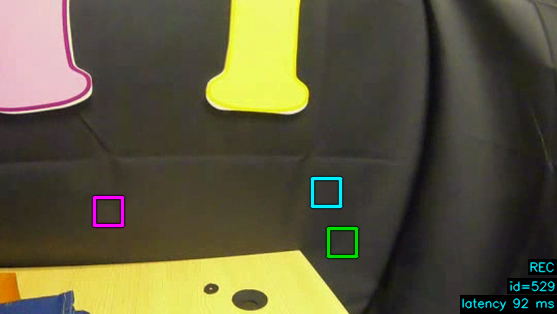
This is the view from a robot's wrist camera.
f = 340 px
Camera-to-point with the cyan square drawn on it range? Depth: 564mm.
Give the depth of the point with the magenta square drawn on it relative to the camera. 457mm.
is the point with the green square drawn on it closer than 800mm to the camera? Yes.
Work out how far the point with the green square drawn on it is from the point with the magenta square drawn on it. Just about 434mm.
